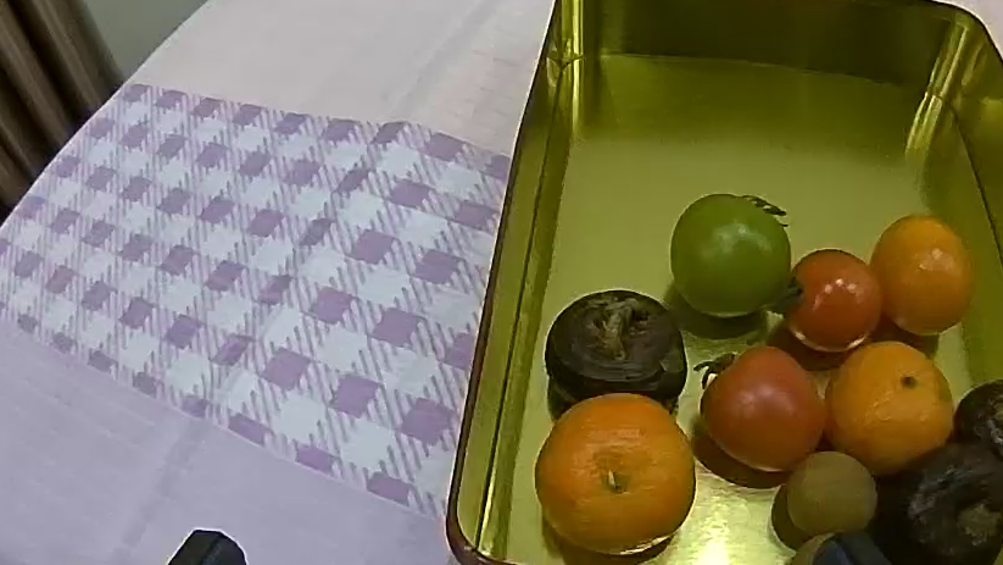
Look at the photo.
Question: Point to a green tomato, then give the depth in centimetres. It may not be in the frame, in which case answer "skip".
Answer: (x=730, y=254), 21 centimetres

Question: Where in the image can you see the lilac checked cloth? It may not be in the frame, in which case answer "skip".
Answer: (x=238, y=259)

